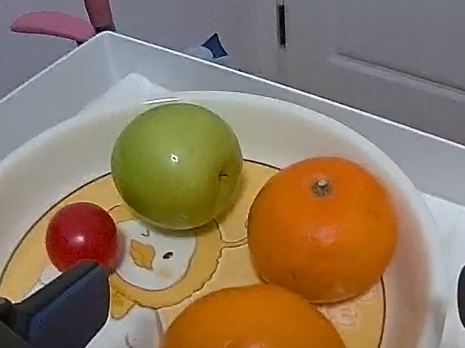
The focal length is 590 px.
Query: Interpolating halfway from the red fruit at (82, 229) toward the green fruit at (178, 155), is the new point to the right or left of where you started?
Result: right
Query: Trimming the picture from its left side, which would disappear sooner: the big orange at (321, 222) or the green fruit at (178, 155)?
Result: the green fruit
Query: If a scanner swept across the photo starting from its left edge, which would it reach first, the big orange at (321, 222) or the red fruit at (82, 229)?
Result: the red fruit
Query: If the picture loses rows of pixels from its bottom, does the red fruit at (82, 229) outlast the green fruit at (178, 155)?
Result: no
